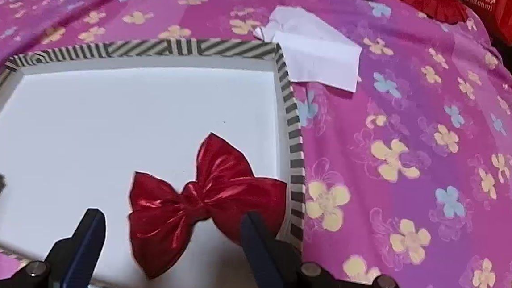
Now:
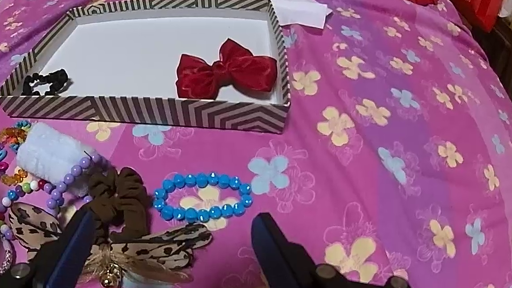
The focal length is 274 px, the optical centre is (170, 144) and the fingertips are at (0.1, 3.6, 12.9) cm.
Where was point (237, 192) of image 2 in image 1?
out of view
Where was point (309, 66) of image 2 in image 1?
[334, 175]
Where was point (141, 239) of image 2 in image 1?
out of view
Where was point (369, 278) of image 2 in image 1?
out of view
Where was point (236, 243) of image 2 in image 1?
out of view
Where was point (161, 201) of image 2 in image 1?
out of view
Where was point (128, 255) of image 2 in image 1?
out of view
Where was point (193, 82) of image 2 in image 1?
[151, 224]
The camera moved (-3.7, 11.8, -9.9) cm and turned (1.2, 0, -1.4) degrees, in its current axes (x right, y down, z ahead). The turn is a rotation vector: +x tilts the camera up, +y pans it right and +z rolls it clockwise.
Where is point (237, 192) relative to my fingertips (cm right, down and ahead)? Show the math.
Same point in image 1: out of view, so can't triangulate
Depth by eye ≈ 21.0 cm
Right of the camera ≈ 5.3 cm
Down from the camera ≈ 3.8 cm
From the fingertips = (right, down, depth) - fingertips = (5.3, 3.8, 21.0) - (0.1, 3.6, 12.9) = (5.2, 0.2, 8.1) cm
Is that point where the fingertips would close? no
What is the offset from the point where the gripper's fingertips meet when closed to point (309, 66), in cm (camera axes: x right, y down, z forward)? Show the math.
Same point in image 1: (334, 175)
Lens distortion: too large to triangulate
Depth by eye ≈ 27.5 cm
Right of the camera ≈ 15.9 cm
Down from the camera ≈ -8.8 cm
From the fingertips = (right, down, depth) - fingertips = (15.9, -8.8, 27.5) - (0.1, 3.6, 12.9) = (15.8, -12.4, 14.6) cm
Is that point where the fingertips would close? no
